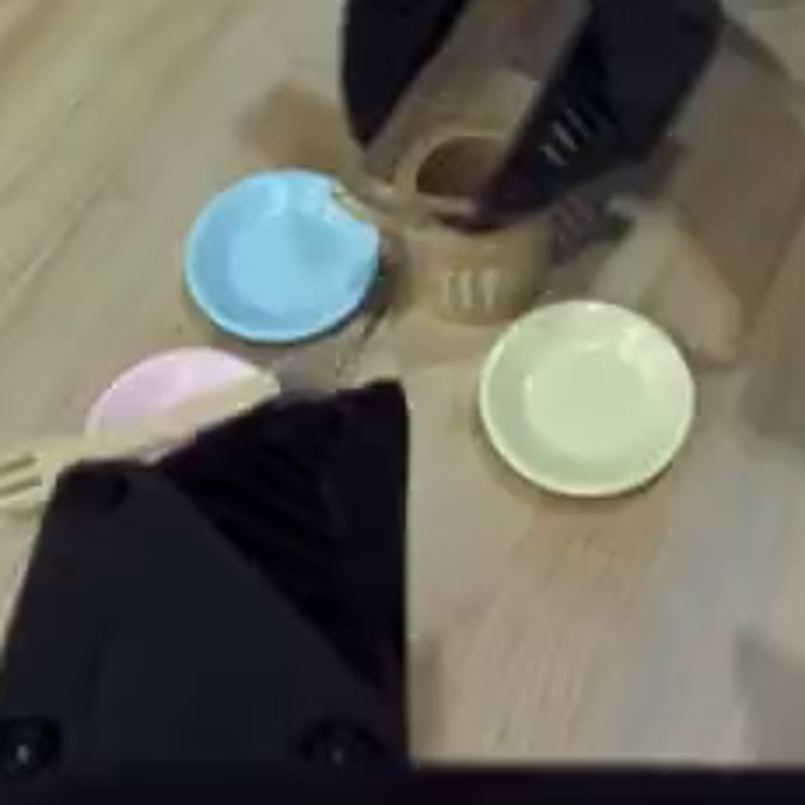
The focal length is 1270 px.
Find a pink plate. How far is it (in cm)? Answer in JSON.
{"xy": [183, 372], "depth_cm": 49.4}
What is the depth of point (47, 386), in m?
0.51
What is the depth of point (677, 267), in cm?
51.2
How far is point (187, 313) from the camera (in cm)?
51.7
